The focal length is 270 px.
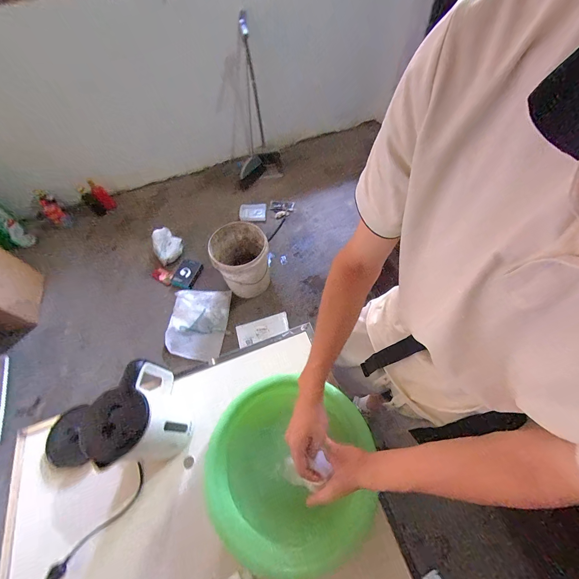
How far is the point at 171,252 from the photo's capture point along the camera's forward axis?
4.397 ft

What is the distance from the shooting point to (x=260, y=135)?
1394mm

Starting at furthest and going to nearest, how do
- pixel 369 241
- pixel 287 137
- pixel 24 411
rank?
pixel 287 137 > pixel 24 411 > pixel 369 241

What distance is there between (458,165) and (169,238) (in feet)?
4.369

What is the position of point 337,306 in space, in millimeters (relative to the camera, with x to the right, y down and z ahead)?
(77, 27, 434)

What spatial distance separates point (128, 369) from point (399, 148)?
0.580 m

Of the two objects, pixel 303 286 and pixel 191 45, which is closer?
pixel 191 45

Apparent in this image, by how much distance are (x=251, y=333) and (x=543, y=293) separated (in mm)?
1141

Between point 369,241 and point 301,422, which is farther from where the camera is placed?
point 301,422

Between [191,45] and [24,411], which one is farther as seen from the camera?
[24,411]

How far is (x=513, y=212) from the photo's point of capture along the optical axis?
19.5 centimetres

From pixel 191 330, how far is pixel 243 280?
0.342 m

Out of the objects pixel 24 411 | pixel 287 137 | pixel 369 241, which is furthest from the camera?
pixel 287 137

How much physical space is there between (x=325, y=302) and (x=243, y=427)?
0.347 metres

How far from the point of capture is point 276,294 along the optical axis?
135.3 centimetres

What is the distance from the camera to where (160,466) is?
0.602m

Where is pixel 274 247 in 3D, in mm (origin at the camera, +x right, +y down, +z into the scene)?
(-82, -226, 1437)

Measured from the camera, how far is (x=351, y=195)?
149.7 cm

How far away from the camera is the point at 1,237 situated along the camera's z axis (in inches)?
47.94

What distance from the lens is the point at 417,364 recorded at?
431 mm

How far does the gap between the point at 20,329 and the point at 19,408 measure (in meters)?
0.331

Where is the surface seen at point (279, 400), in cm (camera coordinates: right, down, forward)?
(-2.3, 25.0, 60.6)

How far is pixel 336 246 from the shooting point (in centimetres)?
145.1
